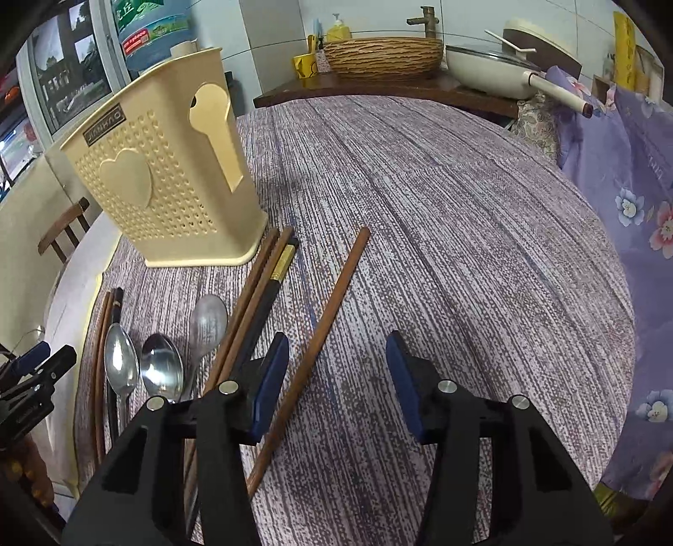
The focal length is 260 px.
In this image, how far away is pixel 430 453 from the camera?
0.098 metres

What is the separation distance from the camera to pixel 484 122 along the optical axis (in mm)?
334

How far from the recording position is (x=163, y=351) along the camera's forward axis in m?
0.128

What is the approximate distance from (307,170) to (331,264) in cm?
14.4

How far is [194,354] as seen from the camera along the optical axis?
0.147m

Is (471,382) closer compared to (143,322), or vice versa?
(471,382)

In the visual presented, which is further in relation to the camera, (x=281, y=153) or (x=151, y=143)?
(x=281, y=153)

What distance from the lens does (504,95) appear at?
0.443 metres

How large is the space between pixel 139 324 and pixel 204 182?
0.135 metres

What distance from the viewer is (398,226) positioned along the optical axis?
0.196 meters

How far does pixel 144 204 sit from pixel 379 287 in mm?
178

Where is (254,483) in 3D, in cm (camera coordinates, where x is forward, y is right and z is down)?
(9.5, -4.2, 10.9)

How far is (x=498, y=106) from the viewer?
17.96 inches

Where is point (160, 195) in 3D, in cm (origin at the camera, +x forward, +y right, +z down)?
(14.1, -12.0, -5.2)

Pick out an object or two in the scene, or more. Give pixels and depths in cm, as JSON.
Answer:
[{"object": "cream utensil holder", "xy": [164, 189], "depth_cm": 13.7}, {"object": "striped tablecloth", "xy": [463, 252], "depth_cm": 17.2}]

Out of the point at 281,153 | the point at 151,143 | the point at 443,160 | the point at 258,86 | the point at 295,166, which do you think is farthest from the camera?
the point at 258,86

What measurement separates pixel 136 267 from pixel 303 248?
18.9 centimetres

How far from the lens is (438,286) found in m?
0.158
